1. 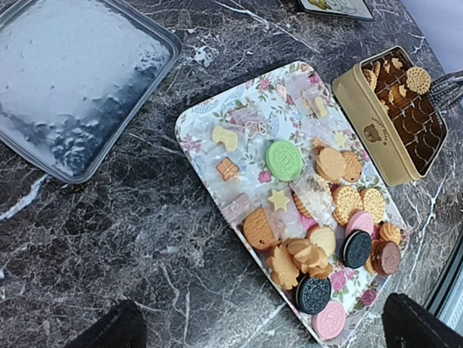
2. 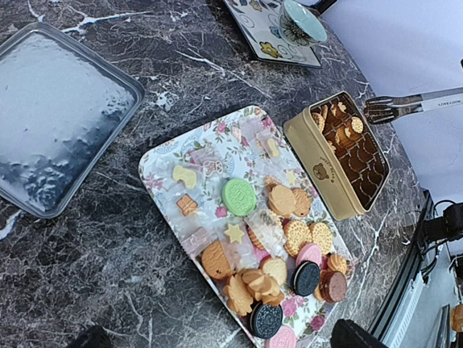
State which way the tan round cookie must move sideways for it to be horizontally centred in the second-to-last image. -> Left.
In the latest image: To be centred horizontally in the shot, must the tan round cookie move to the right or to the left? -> Left.
